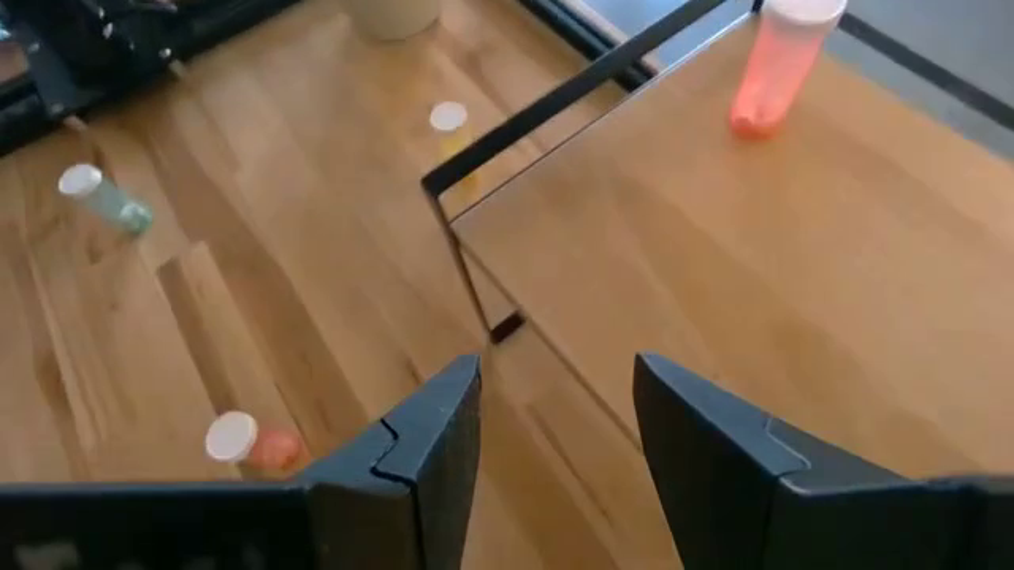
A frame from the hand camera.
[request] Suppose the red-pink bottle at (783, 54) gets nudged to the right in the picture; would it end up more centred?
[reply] no
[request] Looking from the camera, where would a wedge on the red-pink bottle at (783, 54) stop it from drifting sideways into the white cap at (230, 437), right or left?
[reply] left
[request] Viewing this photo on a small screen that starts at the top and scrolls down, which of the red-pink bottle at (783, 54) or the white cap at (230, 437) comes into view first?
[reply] the red-pink bottle
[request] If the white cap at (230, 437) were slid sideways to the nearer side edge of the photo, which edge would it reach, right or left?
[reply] left
